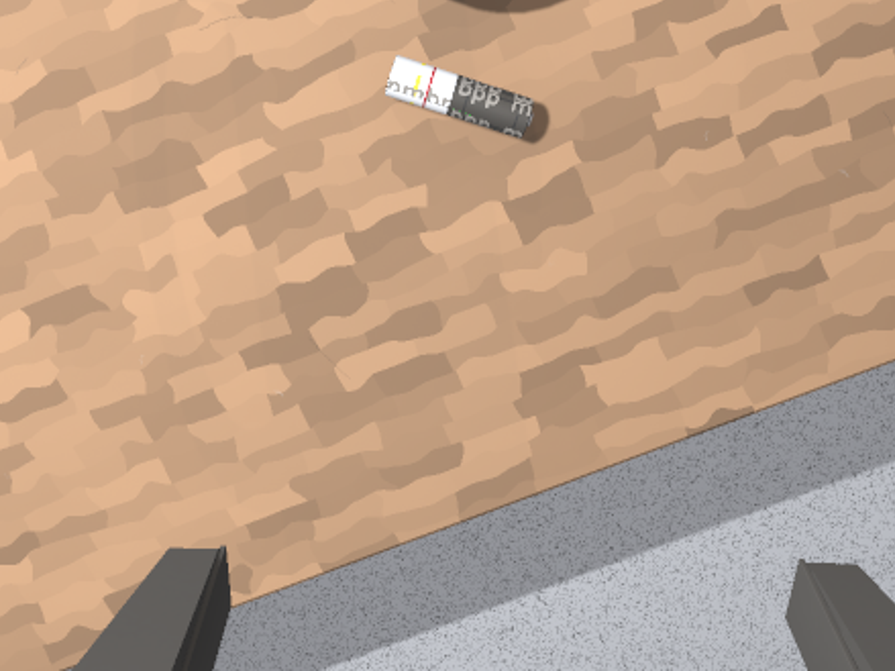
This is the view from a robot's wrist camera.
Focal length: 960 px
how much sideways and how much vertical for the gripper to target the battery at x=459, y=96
Left 0.4 cm; up 0.2 cm
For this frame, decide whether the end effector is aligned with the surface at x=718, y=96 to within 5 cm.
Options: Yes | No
No
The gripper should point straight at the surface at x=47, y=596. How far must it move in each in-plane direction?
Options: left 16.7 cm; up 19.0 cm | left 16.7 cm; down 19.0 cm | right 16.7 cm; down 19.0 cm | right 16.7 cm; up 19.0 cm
left 16.7 cm; down 19.0 cm
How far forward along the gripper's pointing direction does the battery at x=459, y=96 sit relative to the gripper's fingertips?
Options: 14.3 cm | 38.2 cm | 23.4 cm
23.4 cm
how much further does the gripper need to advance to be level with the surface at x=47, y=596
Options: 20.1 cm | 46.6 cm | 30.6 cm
20.1 cm
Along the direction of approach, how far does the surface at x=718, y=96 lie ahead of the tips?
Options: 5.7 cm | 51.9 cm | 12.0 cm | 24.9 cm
24.9 cm
